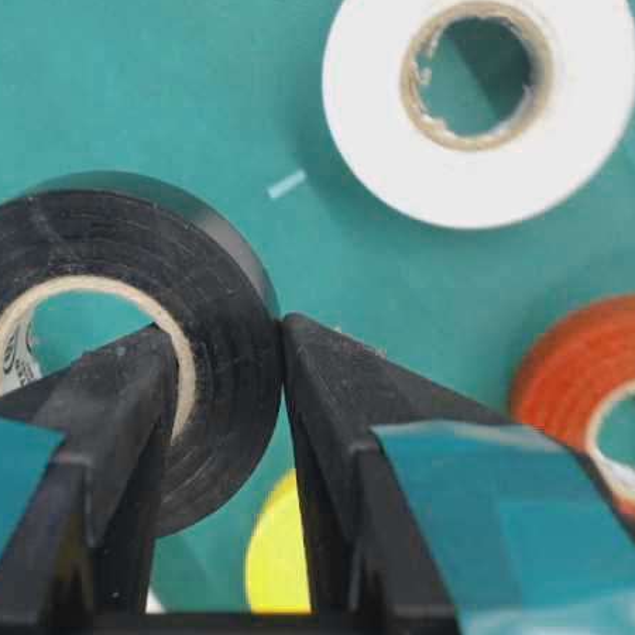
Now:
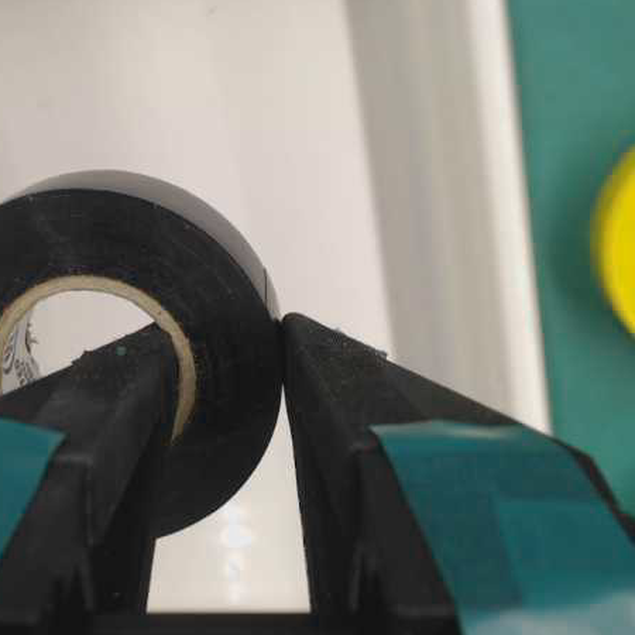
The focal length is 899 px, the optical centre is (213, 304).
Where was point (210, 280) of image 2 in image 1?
moved
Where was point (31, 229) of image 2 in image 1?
moved
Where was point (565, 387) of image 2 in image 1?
out of view
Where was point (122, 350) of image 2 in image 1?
on the gripper
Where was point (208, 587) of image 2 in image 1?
out of view
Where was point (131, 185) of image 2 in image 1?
moved
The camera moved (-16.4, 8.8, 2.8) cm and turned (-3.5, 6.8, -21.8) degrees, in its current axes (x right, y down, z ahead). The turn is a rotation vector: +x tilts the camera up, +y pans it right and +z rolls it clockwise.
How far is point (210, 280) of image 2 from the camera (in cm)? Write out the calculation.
In image 1: it moved, so can't triangulate
Estimated depth ≈ 15.0 cm
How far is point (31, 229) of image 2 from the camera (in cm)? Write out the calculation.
In image 1: it moved, so can't triangulate
Estimated depth ≈ 15.0 cm
